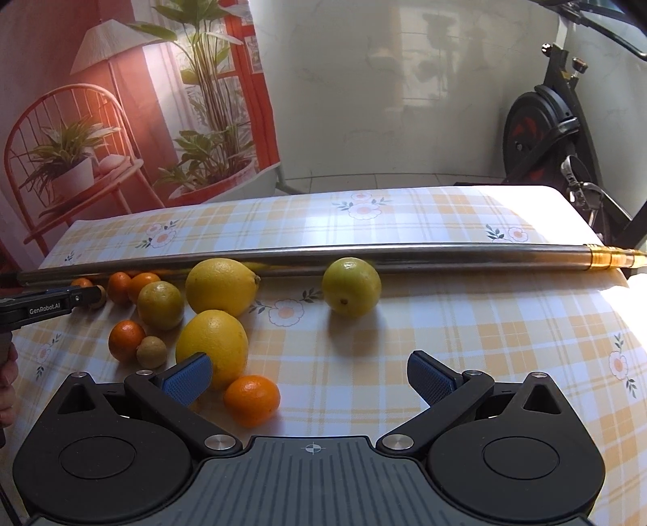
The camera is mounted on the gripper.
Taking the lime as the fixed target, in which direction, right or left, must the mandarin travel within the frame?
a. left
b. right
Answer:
b.
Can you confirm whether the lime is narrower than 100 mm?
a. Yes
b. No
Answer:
a.
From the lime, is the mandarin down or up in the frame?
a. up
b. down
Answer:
b.
